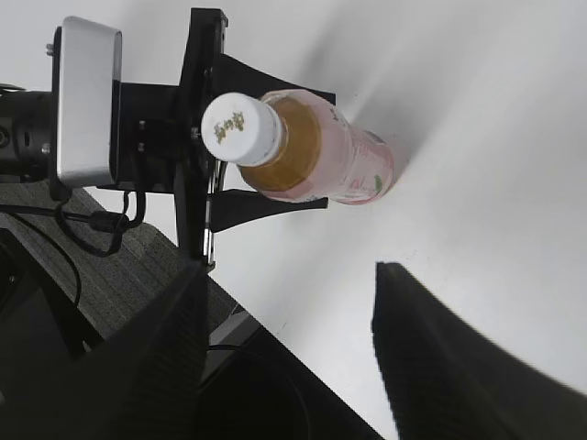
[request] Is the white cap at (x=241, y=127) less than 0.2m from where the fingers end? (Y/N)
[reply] Y
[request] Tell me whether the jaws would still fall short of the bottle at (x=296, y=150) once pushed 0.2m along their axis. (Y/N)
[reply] N
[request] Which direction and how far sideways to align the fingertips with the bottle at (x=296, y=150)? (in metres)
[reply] right 0.005m
